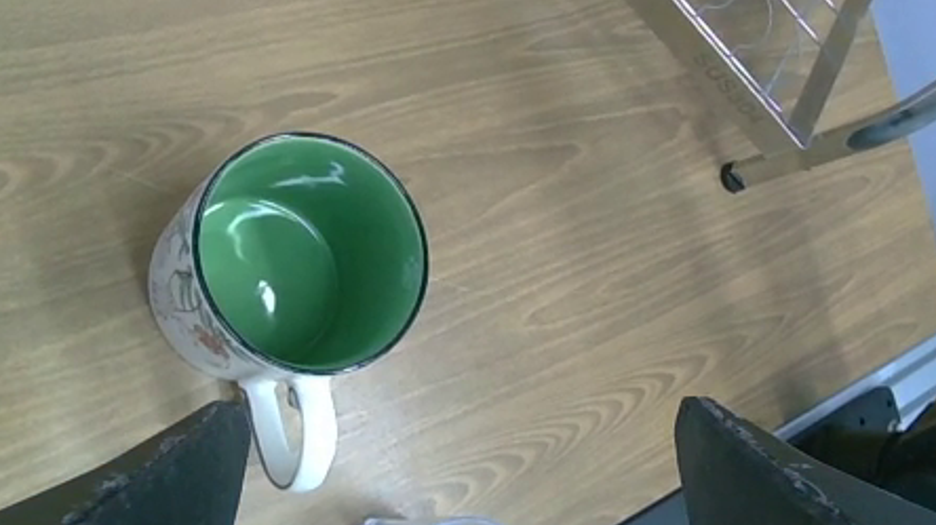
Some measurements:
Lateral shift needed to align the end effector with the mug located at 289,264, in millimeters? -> Left: 90 millimeters.
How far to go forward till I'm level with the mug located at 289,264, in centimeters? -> Around 21.4 centimeters.
